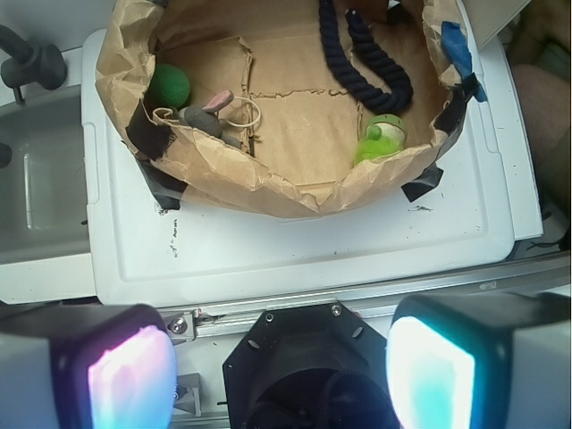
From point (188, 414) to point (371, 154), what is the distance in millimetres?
293

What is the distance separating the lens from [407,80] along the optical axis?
270 millimetres

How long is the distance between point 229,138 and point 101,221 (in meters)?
0.154

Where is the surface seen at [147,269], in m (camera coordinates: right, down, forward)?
(-0.121, 0.049, 0.284)

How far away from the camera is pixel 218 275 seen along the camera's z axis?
0.279m

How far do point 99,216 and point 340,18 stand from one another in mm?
313

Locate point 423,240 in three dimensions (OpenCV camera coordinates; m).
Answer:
(0.145, 0.021, 0.278)

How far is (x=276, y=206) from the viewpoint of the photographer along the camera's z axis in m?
0.171

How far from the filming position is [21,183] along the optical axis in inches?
14.06

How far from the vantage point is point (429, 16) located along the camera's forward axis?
18.9 centimetres

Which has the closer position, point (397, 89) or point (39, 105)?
point (397, 89)

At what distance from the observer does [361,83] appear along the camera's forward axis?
0.268 m

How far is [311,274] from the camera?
0.907ft

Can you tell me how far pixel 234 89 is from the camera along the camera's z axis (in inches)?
11.26

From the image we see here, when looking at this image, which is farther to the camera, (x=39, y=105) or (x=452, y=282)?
(x=39, y=105)

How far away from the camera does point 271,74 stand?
0.286 metres

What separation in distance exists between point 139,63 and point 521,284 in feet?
1.271

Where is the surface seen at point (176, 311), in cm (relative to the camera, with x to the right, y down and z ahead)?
(-9.0, 8.8, 27.7)

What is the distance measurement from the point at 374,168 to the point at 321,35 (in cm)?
19.1

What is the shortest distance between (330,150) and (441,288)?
0.556 ft

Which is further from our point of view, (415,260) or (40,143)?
(40,143)
